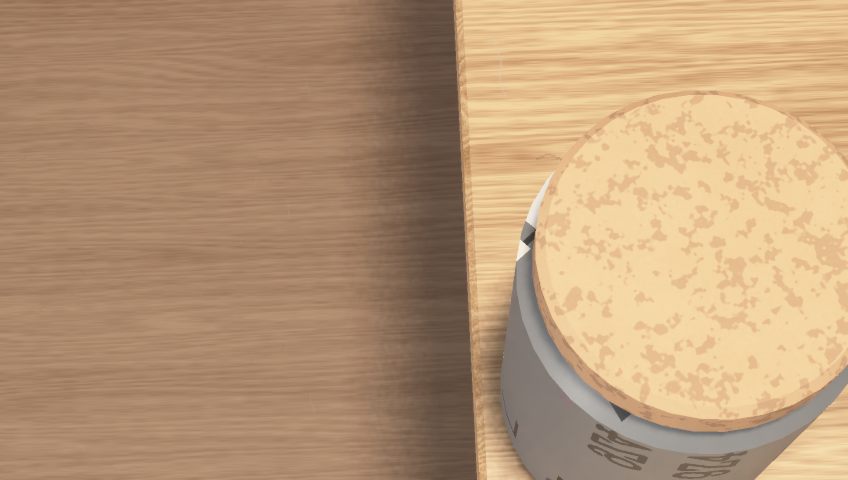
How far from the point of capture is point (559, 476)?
0.381m

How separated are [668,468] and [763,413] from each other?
0.125ft

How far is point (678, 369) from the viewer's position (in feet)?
0.972

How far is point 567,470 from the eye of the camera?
0.370m

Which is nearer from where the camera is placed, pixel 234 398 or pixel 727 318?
pixel 727 318

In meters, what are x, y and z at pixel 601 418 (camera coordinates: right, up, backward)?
(0.036, -0.037, -0.313)

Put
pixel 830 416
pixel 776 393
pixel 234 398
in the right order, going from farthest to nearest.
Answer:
pixel 234 398, pixel 830 416, pixel 776 393

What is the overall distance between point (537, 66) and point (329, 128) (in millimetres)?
713

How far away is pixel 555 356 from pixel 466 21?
0.171 metres

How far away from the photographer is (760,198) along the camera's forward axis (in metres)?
0.308

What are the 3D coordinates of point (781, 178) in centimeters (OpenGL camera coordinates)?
(7.2, 1.2, -30.9)

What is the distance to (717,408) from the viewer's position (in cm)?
29.4

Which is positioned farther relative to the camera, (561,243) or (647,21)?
(647,21)

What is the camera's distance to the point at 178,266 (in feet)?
3.688

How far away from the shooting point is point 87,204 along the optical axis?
1141 mm

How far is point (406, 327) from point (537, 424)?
748 mm

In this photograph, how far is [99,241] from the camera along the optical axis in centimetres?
113.1
